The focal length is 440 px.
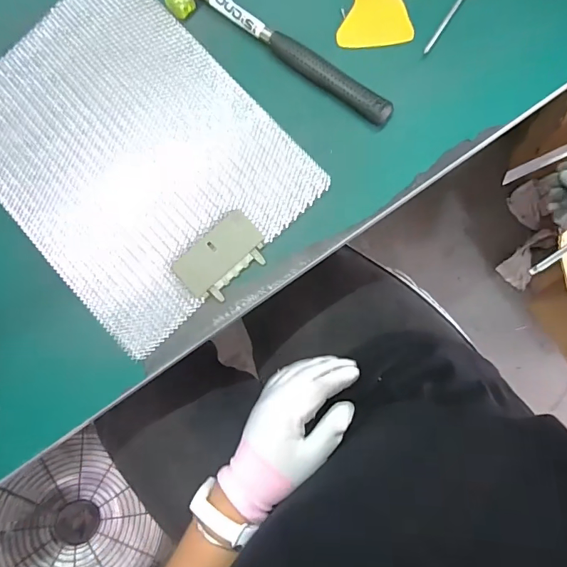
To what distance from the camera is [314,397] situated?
38.2 centimetres

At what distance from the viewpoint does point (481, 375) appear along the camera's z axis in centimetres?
50.0

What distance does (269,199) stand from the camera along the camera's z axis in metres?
0.416

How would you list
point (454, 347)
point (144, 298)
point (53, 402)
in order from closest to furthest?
point (144, 298) → point (454, 347) → point (53, 402)

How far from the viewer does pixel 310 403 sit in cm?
37.9

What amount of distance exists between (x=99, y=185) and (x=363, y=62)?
11.10 inches

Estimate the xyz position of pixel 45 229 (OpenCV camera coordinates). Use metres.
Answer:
(-0.231, -0.050, 0.431)

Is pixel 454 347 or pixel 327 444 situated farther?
pixel 454 347

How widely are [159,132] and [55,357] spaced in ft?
1.184

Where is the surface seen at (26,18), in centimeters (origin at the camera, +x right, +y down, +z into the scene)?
(-27.1, -27.7, 48.2)

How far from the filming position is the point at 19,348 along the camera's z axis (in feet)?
1.857

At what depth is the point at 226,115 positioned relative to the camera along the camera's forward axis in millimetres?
430

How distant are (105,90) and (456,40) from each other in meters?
0.343

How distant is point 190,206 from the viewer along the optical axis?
423 millimetres

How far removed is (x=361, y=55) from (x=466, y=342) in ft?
1.160

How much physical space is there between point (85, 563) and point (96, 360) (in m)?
0.463

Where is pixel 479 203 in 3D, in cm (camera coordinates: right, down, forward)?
(49.5, -19.6, 110.2)

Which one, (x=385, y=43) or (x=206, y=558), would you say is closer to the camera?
(x=206, y=558)

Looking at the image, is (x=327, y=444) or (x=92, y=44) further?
(x=92, y=44)

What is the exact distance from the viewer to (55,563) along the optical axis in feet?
2.599

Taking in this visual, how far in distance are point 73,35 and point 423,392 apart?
1.698ft

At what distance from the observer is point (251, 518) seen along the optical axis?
360 millimetres

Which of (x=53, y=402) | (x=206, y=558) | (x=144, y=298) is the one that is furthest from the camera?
(x=53, y=402)
